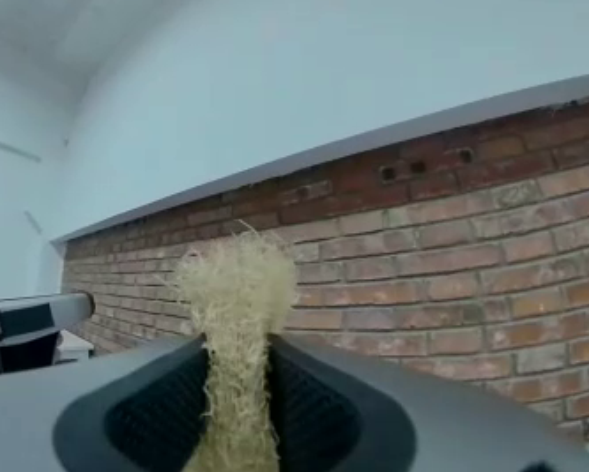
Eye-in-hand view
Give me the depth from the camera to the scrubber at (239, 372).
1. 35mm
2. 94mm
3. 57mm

2

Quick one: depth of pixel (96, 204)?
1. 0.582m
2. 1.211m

2

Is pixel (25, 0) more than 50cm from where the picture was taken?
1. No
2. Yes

2

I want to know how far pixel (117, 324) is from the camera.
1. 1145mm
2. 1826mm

1

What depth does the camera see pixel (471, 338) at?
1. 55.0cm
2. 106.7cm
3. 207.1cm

1

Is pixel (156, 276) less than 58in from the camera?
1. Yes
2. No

1

